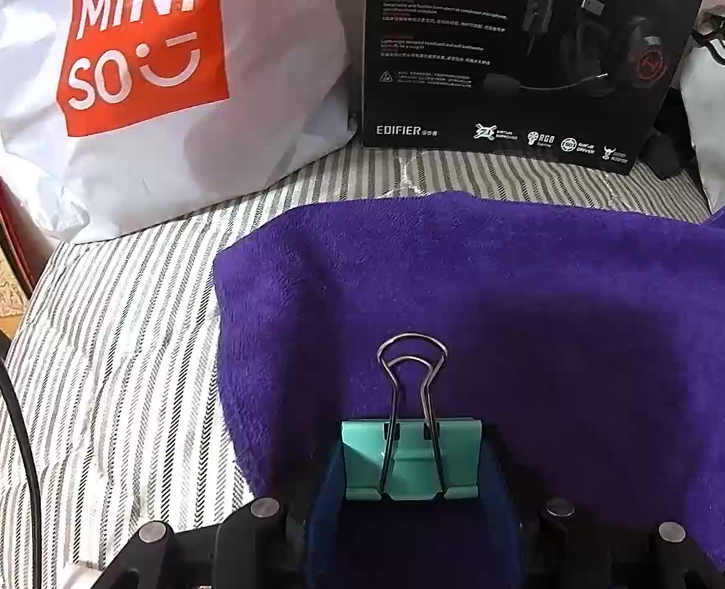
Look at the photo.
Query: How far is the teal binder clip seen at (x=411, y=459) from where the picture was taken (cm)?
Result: Approx. 10.4 cm
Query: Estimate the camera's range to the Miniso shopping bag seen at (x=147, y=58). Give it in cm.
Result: Approx. 11.5 cm
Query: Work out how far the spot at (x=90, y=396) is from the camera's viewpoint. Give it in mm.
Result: Approx. 148 mm
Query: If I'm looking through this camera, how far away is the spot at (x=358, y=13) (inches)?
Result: Approx. 7.0 in
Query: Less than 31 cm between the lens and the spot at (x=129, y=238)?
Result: Yes
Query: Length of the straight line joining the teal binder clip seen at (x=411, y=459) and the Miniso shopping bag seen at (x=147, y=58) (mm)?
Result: Approx. 176 mm
